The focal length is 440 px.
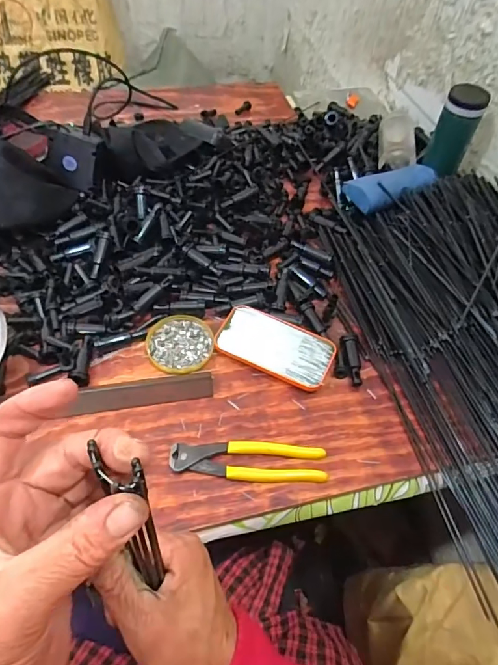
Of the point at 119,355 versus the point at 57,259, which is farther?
the point at 57,259

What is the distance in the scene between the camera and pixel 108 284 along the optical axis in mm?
591

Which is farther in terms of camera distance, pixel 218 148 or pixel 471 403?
pixel 218 148

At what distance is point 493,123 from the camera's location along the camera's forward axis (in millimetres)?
714

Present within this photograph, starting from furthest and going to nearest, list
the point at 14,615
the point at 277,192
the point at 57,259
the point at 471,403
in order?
1. the point at 277,192
2. the point at 57,259
3. the point at 471,403
4. the point at 14,615

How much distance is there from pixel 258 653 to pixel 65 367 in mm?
380

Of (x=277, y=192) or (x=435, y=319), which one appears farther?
(x=277, y=192)

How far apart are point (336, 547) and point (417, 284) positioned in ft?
2.678

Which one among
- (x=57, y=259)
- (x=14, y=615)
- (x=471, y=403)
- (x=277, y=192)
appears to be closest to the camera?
(x=14, y=615)

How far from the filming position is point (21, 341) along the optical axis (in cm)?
54.4

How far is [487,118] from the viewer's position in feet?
2.378

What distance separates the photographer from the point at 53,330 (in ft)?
1.827

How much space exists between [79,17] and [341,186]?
1.178 m

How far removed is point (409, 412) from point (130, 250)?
0.430m

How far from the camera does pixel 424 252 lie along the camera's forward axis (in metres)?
0.635

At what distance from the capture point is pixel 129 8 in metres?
1.516

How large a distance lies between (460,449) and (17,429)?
472 millimetres

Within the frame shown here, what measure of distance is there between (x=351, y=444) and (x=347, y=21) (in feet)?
3.670

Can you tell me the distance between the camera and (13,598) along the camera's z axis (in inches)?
6.61

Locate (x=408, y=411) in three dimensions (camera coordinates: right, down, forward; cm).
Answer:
(19.3, 9.5, 52.9)

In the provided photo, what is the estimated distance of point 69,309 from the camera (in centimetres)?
57.8

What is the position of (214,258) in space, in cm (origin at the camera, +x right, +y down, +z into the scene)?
(-5.0, -10.7, 63.6)

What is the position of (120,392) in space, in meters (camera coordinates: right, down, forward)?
(-0.150, 0.070, 0.513)
